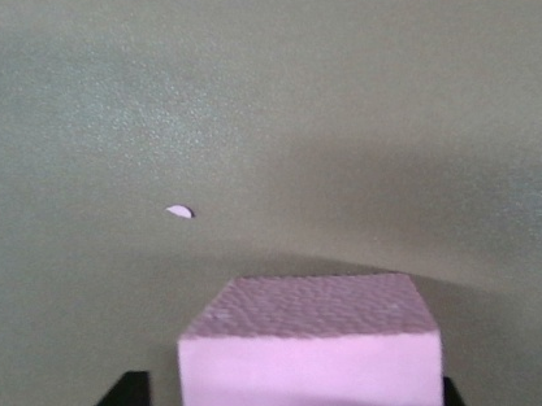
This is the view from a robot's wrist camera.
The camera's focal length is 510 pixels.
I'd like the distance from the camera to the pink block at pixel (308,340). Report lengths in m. approx. 0.110 metres
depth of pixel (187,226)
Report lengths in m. approx. 0.176 metres
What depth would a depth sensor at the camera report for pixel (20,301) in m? approx. 0.188 metres
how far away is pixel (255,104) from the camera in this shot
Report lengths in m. approx. 0.168 metres
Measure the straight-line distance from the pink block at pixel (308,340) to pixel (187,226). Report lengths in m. approx. 0.078 metres
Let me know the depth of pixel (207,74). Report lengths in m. approx. 0.170 metres
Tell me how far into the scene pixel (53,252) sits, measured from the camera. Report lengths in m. approx. 0.184 metres
